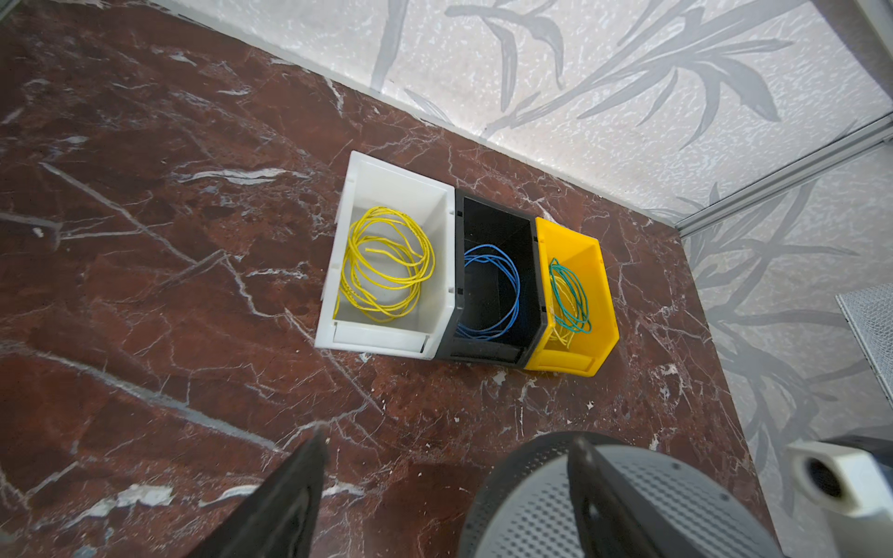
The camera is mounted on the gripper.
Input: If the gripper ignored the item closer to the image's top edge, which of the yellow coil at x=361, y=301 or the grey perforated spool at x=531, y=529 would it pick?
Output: the grey perforated spool
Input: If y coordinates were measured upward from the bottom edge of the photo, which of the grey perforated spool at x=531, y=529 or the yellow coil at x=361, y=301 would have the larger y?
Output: the yellow coil
